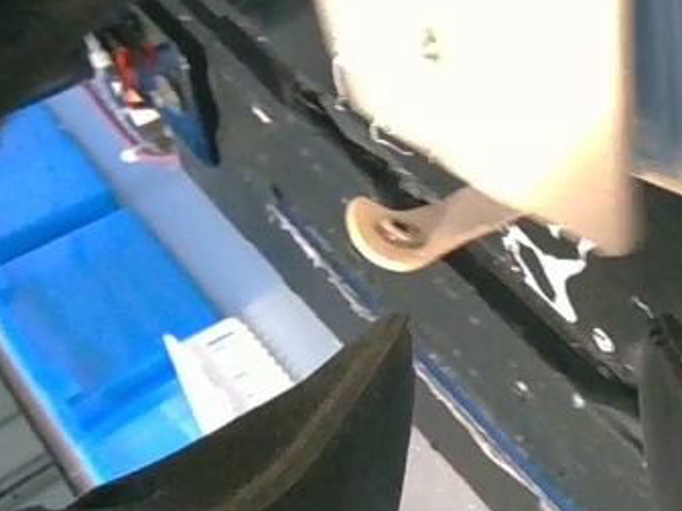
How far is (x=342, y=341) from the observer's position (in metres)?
0.405

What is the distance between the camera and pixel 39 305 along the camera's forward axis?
2.047ft

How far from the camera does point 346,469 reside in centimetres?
10.1

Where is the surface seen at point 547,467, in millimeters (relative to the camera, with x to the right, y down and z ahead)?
(69, 71, 292)

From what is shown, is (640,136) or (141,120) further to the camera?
(141,120)

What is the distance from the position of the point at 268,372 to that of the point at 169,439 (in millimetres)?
115

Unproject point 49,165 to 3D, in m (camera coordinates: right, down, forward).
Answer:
(-0.209, -0.068, 0.708)

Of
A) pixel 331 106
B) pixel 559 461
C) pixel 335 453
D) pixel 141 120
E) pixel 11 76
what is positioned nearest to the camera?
pixel 335 453

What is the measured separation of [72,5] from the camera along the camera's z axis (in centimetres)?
16.3

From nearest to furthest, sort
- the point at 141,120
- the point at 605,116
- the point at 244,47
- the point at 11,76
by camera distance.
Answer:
the point at 605,116 < the point at 11,76 < the point at 244,47 < the point at 141,120

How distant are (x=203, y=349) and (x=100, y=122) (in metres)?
0.169

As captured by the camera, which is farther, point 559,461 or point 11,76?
point 559,461

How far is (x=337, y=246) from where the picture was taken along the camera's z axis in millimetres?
354

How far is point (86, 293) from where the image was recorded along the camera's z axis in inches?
24.81

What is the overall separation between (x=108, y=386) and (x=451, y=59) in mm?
459

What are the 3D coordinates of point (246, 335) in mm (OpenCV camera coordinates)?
(-53, 47, 556)

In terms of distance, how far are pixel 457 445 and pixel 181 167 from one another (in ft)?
0.744

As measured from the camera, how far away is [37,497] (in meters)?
2.444

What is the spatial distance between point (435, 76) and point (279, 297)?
29.3 cm

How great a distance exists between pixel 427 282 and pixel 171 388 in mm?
339

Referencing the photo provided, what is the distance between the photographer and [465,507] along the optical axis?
0.381m

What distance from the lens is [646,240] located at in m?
0.177
